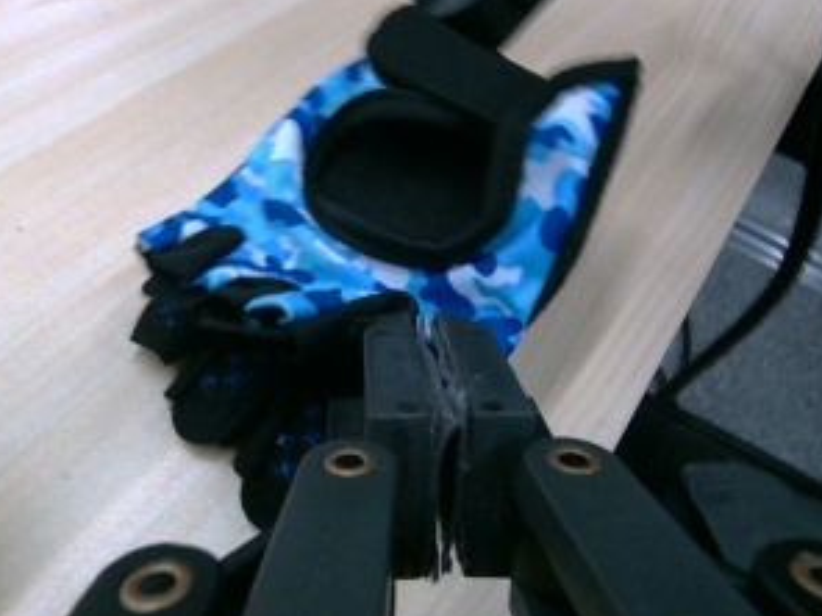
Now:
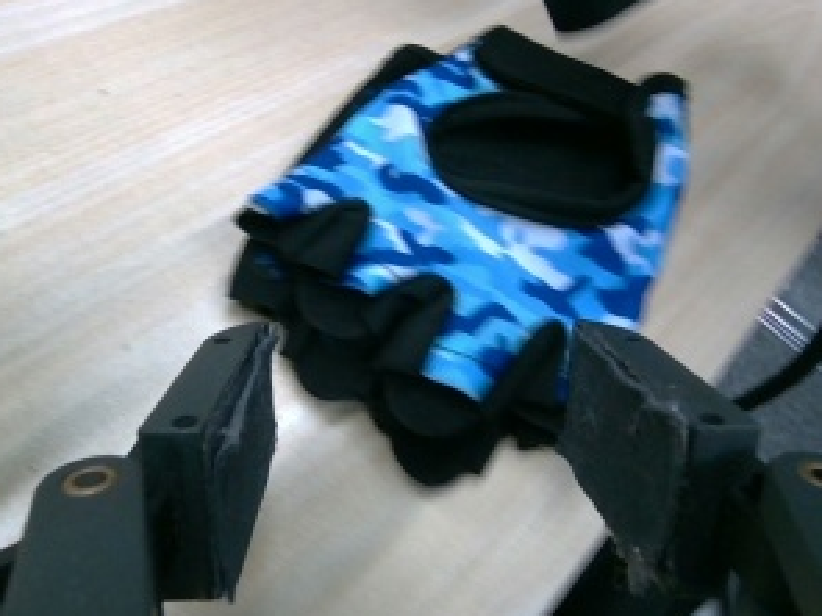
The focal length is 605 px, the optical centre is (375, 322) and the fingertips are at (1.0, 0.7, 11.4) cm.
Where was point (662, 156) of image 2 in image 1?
[534, 178]
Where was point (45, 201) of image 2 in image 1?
out of view
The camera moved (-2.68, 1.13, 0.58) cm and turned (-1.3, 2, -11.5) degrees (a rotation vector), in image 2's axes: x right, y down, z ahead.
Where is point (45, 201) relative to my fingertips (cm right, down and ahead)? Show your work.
In image 1: out of view, so can't triangulate
Estimated depth: about 14.0 cm
Right of the camera = (x - centre x) * depth / focal length = (45 - 375) * 14.0 / 605 = -7.6 cm
Down from the camera = (y - centre y) * depth / focal length = (201 - 322) * 14.0 / 605 = -2.8 cm
From the fingertips = (right, down, depth) - fingertips = (-7.6, -2.8, 14.0) - (1.0, 0.7, 11.4) = (-8.6, -3.5, 2.6) cm
Would closing now pinch that exact spot? no
